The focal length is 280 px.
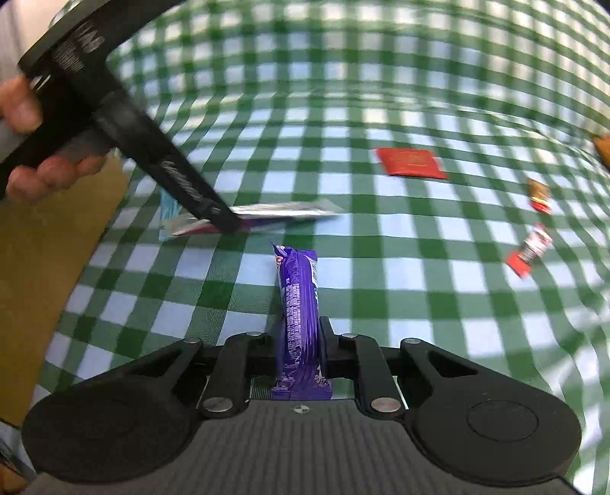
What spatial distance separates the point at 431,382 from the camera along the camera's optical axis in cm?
6.2

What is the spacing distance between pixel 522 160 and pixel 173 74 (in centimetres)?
63.3

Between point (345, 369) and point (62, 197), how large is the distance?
0.306 m

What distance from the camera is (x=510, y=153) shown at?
0.338 meters

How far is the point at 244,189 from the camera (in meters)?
0.303

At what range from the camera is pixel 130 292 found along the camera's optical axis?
22.4cm

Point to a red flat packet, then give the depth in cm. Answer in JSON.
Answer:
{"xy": [412, 162], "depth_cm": 31.8}

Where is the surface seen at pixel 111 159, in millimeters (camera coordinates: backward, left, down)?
(-299, 250, -125)

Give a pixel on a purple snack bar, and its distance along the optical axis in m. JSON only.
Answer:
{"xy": [299, 289], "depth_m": 0.147}

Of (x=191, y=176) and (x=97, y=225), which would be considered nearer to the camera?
(x=191, y=176)

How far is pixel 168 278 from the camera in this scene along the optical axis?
23.4 centimetres

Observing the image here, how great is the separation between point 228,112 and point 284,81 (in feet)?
0.374

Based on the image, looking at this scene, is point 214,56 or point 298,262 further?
point 214,56

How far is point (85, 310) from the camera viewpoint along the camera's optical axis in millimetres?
211

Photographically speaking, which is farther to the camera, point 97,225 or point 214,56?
point 214,56

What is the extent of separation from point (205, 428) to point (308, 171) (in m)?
0.299

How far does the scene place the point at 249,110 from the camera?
43.1cm

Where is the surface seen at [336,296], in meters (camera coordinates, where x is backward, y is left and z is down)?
(-0.214, -0.025, 0.032)

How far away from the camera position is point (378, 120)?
0.393 meters
